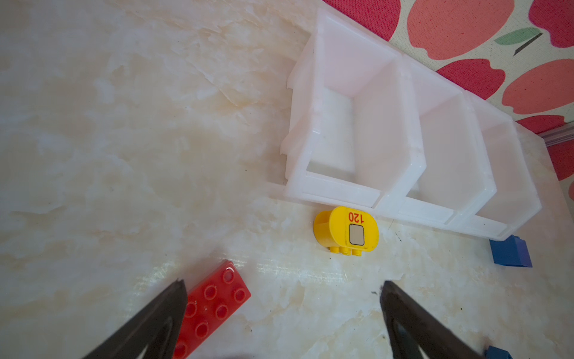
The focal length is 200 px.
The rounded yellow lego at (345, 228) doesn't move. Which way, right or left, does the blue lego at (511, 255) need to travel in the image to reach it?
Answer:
Left.
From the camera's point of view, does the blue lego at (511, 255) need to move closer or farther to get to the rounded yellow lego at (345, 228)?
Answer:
Closer.
